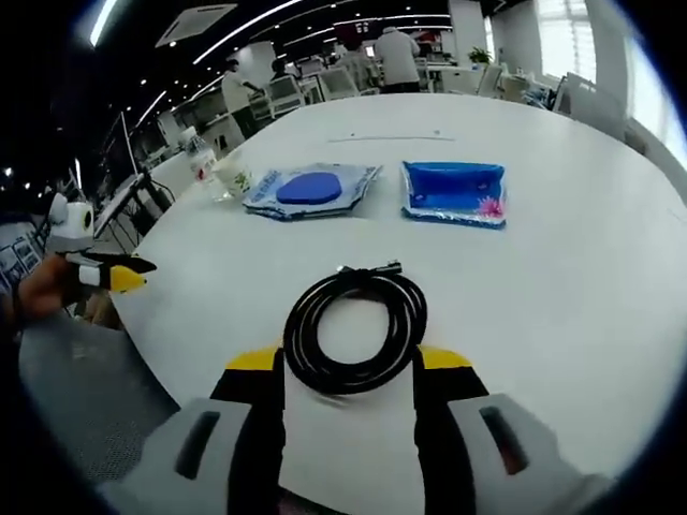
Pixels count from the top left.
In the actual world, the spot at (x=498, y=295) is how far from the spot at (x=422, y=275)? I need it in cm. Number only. 7.5
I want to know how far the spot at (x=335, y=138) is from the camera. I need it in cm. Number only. 48.8
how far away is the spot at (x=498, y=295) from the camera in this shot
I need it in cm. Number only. 16.6
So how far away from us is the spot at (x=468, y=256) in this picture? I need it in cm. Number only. 20.1
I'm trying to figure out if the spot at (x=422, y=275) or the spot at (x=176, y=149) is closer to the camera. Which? spot at (x=422, y=275)
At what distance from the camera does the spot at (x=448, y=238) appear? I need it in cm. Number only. 22.2
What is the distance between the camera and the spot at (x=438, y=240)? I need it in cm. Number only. 22.3
